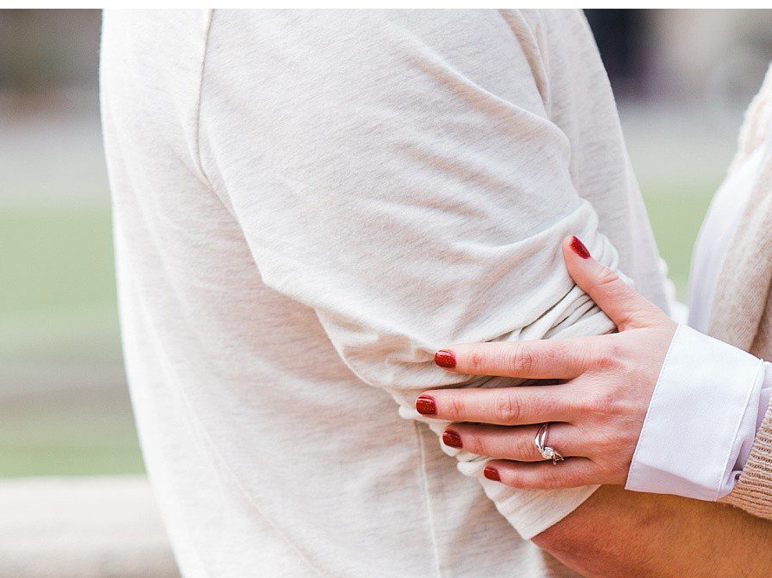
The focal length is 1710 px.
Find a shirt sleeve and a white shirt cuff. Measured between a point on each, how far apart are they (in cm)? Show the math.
Shirt sleeve: at (403, 194), depth ≈ 99.5 cm
White shirt cuff: at (699, 418), depth ≈ 104.1 cm
Gap across the image ≈ 21.8 cm
Depth gap = 104.1 − 99.5 = 4.6 cm
Distance = √(gap across the image² + depth gap²) = √(21.8² + 4.6²) = 22.3 cm
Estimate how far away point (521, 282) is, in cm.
103.8
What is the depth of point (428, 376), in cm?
103.8
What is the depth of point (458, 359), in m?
1.018
